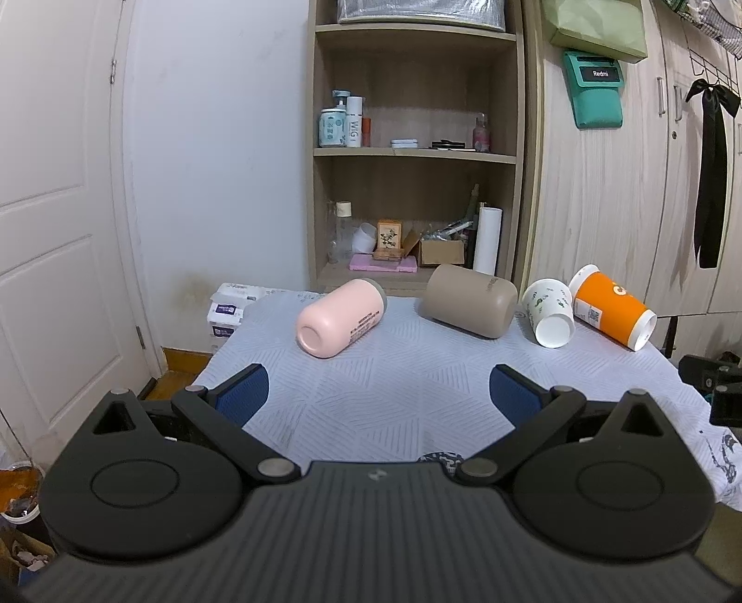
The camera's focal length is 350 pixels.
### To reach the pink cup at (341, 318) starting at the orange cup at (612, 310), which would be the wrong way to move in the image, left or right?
Right

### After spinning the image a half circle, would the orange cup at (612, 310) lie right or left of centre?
Left

